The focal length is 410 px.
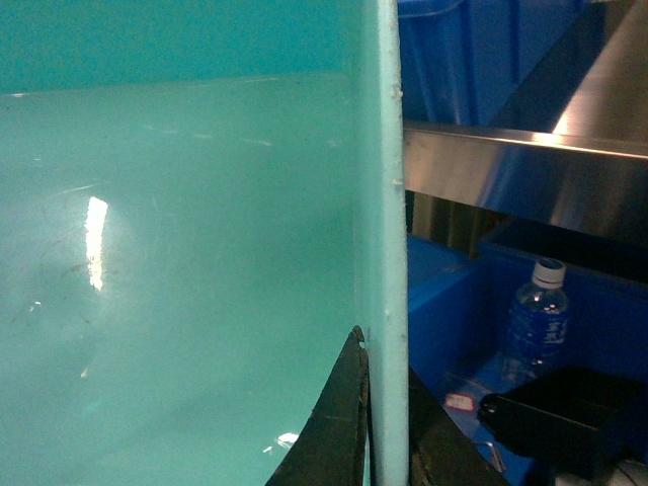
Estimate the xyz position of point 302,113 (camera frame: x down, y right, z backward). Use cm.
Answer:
(-6.1, -1.3, -18.0)

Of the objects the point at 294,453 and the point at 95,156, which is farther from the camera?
the point at 95,156

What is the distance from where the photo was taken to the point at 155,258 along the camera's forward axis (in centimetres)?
17.7

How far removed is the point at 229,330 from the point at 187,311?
2.0 cm

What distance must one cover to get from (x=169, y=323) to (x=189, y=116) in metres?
0.093

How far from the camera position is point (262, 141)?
0.180 m

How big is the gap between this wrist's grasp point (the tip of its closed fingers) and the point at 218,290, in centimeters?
9.4

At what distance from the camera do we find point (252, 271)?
17.6cm

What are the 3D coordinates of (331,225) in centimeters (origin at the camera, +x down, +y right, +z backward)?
(-1.1, 0.0, -17.3)

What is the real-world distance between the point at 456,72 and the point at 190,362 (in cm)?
38.4

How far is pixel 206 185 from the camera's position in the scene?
180 mm

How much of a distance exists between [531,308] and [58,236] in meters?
0.498

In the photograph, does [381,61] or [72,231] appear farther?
[72,231]

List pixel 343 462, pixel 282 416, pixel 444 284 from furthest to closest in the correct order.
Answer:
pixel 444 284 > pixel 282 416 > pixel 343 462

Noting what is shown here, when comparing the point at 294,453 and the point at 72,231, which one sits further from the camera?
the point at 72,231

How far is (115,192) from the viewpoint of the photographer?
0.597ft

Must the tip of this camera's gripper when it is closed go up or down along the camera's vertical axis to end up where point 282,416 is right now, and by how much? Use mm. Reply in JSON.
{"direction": "down", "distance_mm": 44}

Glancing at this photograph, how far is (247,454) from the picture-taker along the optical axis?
162 millimetres

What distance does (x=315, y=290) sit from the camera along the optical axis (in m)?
0.172

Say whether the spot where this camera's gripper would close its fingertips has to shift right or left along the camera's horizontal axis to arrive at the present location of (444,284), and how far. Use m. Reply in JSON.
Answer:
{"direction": "right", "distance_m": 0.142}

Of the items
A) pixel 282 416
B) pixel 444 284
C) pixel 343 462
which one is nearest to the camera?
pixel 343 462

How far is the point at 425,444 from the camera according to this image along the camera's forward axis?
6.6cm

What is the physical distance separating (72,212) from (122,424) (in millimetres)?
95

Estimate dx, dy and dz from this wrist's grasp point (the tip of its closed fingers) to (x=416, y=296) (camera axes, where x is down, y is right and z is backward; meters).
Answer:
(0.034, 0.099, -0.414)

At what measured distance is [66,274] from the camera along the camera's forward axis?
17.6cm

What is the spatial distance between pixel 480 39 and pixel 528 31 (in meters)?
0.134

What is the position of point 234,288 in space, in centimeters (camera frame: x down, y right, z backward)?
(1.6, -4.2, -17.5)
